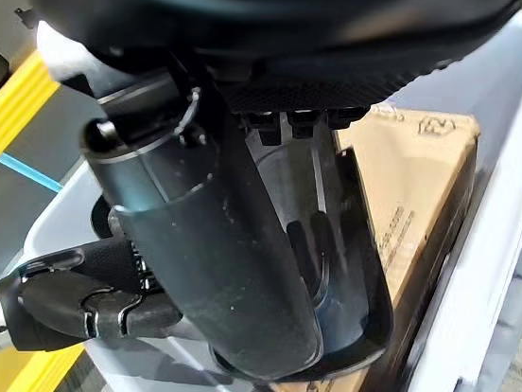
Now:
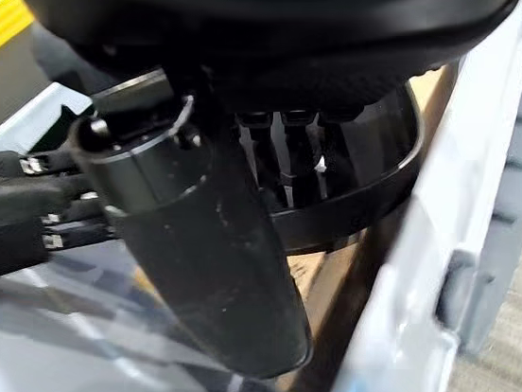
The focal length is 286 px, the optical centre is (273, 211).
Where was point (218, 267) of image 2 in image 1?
on the gripper
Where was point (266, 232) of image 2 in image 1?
on the gripper
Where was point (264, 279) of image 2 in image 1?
on the gripper
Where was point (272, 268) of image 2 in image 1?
on the gripper
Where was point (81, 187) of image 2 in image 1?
hidden
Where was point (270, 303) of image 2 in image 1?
on the gripper
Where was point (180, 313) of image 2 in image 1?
on the gripper
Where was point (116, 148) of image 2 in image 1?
on the gripper
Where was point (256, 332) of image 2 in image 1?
on the gripper
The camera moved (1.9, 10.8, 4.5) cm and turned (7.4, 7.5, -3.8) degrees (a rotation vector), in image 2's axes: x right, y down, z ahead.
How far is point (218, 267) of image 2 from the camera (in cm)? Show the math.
Match in image 1: it moves with the camera, so can't triangulate
Depth by eye ≈ 6.0 cm
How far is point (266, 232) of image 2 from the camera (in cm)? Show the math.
Match in image 1: it moves with the camera, so can't triangulate
Depth by eye ≈ 6.2 cm
